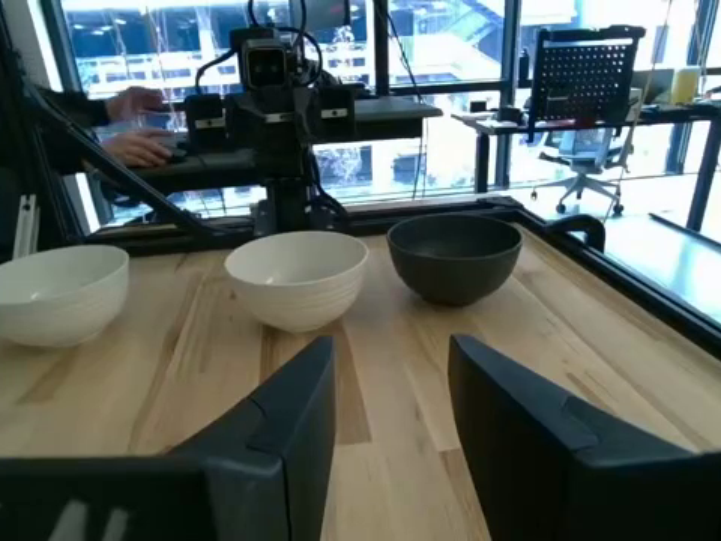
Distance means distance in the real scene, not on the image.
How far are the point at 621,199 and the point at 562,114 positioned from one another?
62.98 inches

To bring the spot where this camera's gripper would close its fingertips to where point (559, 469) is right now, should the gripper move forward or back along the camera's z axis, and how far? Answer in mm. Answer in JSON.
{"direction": "back", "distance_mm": 49}

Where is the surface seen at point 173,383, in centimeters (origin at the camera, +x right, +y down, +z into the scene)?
(-17.1, 10.3, 44.2)

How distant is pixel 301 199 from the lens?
0.742 metres

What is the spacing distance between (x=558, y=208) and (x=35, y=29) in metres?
3.560

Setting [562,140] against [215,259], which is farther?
[562,140]

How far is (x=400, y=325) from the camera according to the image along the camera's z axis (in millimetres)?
523

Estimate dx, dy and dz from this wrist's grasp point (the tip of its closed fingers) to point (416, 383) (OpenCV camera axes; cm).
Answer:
(4.1, 8.1, 32.1)

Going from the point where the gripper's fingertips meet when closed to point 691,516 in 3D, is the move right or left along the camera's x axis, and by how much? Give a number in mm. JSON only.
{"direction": "right", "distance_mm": 19}

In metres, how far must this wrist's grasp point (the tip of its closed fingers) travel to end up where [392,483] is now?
0.254

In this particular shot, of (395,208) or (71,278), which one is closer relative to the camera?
(71,278)

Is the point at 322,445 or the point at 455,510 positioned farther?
the point at 455,510

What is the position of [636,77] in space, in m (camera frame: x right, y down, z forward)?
(1.366, -0.958, 2.432)

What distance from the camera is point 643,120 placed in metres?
2.472

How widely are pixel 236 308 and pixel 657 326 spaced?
1.489 feet

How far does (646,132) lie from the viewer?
3701 mm

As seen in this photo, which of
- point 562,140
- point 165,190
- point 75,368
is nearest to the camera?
point 75,368

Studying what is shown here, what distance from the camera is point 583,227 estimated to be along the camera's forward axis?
70.5 cm

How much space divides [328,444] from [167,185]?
3.594ft

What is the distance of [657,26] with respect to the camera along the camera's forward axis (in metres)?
3.423

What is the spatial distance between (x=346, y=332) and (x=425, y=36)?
132.89 inches

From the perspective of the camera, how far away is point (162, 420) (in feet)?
1.307

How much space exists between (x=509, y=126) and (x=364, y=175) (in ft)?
4.022

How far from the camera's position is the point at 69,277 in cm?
56.5

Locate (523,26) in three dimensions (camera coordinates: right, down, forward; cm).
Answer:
(113.4, -170.3, 341.1)

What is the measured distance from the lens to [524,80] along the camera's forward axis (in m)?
3.505

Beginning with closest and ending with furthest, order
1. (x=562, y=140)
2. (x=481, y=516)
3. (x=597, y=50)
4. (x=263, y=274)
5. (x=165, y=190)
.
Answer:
(x=481, y=516) < (x=263, y=274) < (x=165, y=190) < (x=597, y=50) < (x=562, y=140)
